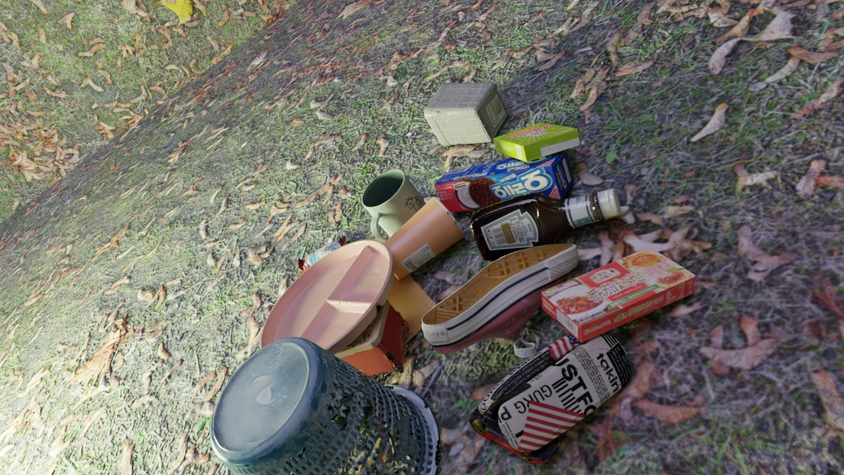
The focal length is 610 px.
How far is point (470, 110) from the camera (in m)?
1.050
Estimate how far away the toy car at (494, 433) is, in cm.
65.4
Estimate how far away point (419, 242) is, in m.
0.885
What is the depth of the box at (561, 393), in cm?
64.9
